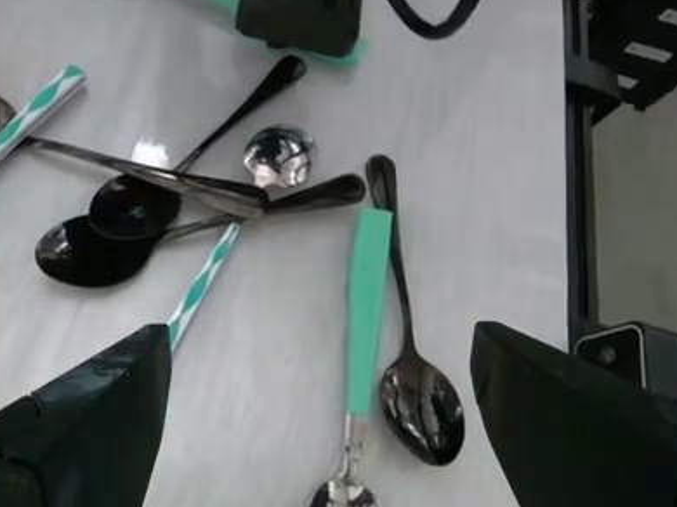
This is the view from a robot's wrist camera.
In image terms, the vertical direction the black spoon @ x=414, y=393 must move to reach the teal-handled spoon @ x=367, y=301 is up.
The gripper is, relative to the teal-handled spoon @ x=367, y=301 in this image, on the left.
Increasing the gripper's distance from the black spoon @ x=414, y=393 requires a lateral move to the left.
